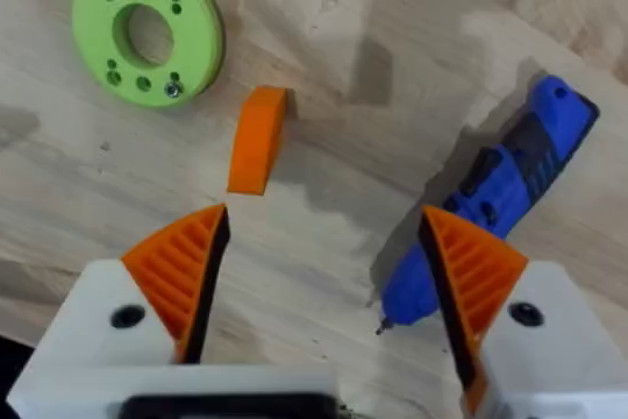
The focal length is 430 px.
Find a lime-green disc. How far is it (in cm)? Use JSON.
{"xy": [152, 85], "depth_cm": 27.3}
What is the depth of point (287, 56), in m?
0.280
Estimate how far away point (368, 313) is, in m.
0.375
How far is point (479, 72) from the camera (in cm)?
27.8
